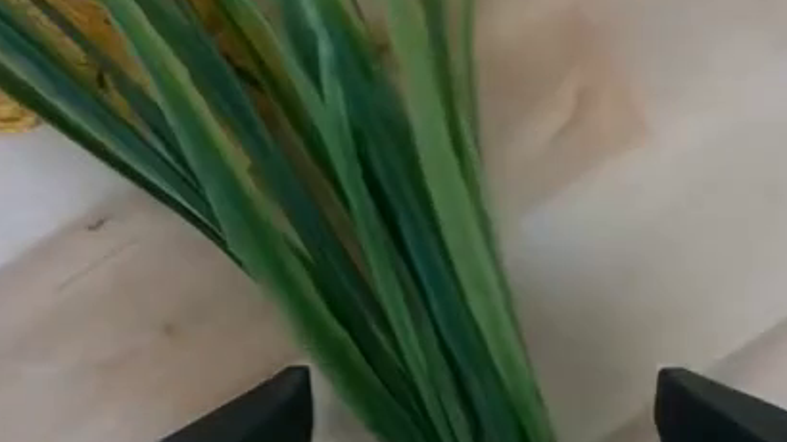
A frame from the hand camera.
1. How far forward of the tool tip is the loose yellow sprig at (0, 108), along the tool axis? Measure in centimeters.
Approximately 0.8 cm
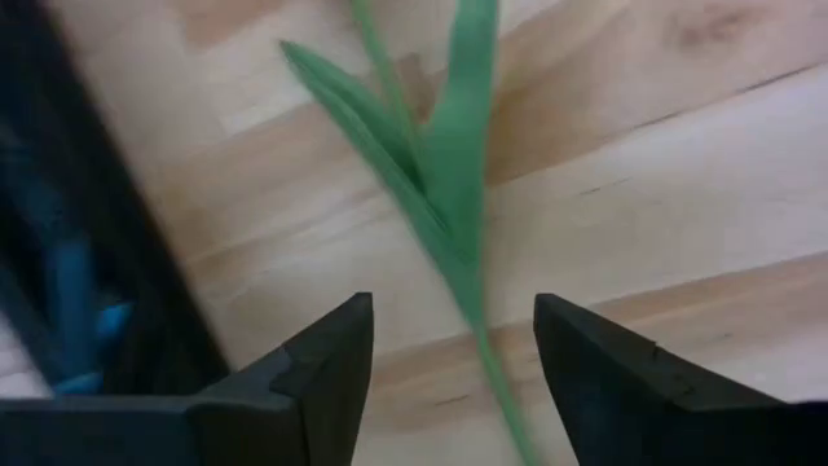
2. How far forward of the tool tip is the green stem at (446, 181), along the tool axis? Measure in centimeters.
Approximately 2.1 cm
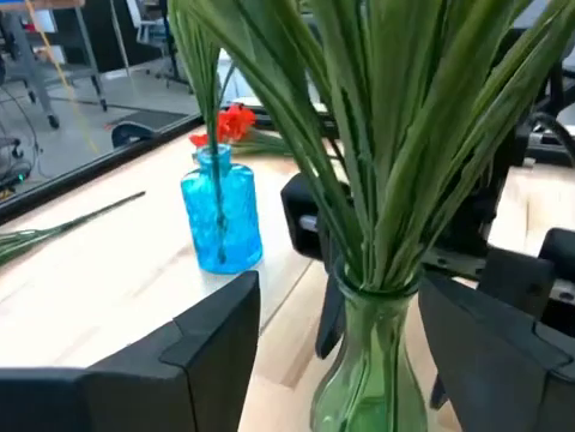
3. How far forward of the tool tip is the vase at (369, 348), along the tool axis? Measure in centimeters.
Approximately 3.2 cm
